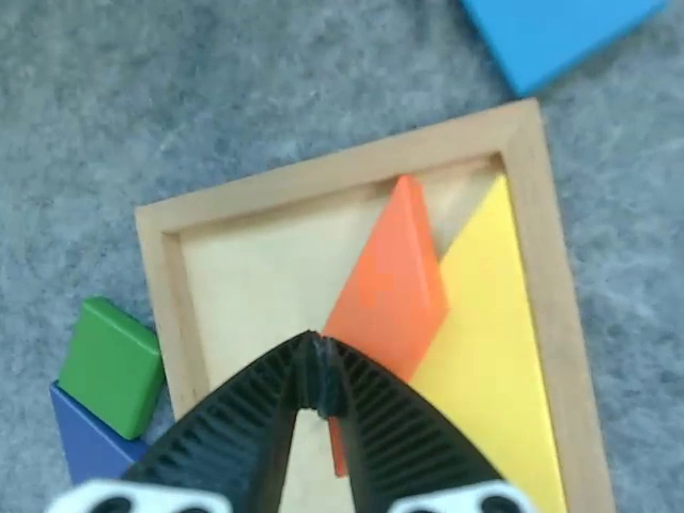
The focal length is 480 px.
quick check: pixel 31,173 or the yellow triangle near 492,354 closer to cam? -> Of pixel 31,173 and the yellow triangle near 492,354, the camera is closer to the yellow triangle near 492,354.
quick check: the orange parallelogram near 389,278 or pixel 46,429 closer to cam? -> Of the orange parallelogram near 389,278 and pixel 46,429, the camera is closer to the orange parallelogram near 389,278.
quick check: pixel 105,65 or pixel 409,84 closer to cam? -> Of pixel 105,65 and pixel 409,84, the camera is closer to pixel 409,84.
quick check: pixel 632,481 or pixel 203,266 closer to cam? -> Of pixel 632,481 and pixel 203,266, the camera is closer to pixel 632,481.
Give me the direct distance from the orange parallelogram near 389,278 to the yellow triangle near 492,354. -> The 3D distance between the orange parallelogram near 389,278 and the yellow triangle near 492,354 comes to 3.3 centimetres.
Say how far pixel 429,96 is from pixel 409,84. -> The actual distance between pixel 429,96 and pixel 409,84 is close to 0.7 centimetres.
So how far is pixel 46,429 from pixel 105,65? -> A string stretched from pixel 46,429 to pixel 105,65 would measure 16.0 centimetres.
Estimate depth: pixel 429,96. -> Pixel 429,96 has a depth from the camera of 13.4 centimetres.
